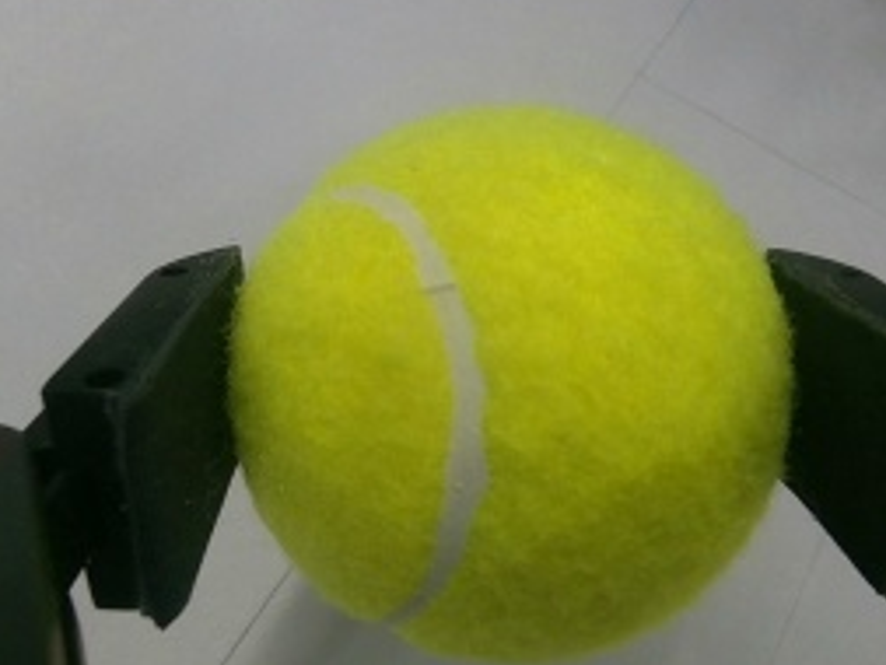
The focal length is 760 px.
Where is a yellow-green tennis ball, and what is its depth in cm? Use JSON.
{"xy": [509, 358], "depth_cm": 8.0}
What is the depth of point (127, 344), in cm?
8.3
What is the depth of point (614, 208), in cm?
8.5
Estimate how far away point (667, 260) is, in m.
0.08
